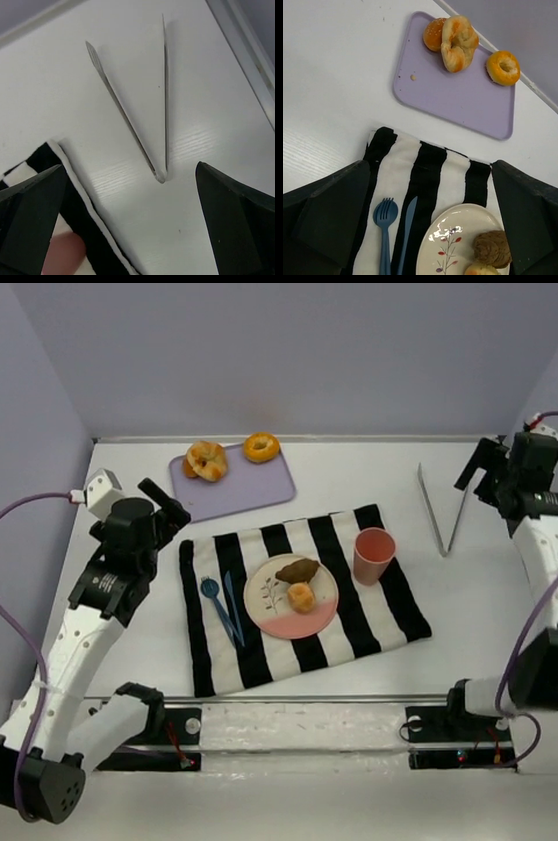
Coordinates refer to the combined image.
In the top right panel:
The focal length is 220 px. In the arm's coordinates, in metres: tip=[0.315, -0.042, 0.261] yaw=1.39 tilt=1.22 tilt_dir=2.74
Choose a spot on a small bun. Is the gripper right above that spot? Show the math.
Small bun: at (433, 34)
Where the gripper would land: (357, 187)
Gap right in the image ≈ 0.111 m
Gap up in the image ≈ 0.300 m
Image right, in the arm's axes = (cos(yaw), sin(yaw)) = (cos(1.39), sin(1.39)) = (0.180, 0.984)
Image up, in the arm's axes = (-sin(yaw), cos(yaw)) = (-0.984, 0.180)
Move = gap right × image right + gap up × image up = 0.111 × (0.180, 0.984) + 0.300 × (-0.984, 0.180) = (-0.275, 0.163) m
Target = tip + move = (0.315, -0.042) + (-0.275, 0.163) = (0.040, 0.121) m
Distance to move = √((-0.275)² + 0.163²) = 0.320 m
Lined up (within 0.02 m)? 0.320 ≥ 0.02, so no
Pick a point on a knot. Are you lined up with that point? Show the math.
Knot: at (459, 41)
Where the gripper would land: (357, 187)
Gap right in the image ≈ 0.159 m
Gap up in the image ≈ 0.289 m
Image right, in the arm's axes = (cos(yaw), sin(yaw)) = (cos(1.39), sin(1.39)) = (0.180, 0.984)
Image up, in the arm's axes = (-sin(yaw), cos(yaw)) = (-0.984, 0.180)
Move = gap right × image right + gap up × image up = 0.159 × (0.180, 0.984) + 0.289 × (-0.984, 0.180) = (-0.256, 0.208) m
Target = tip + move = (0.315, -0.042) + (-0.256, 0.208) = (0.059, 0.166) m
Distance to move = √((-0.256)² + 0.208²) = 0.330 m
Lined up (within 0.02 m)? 0.330 ≥ 0.02, so no
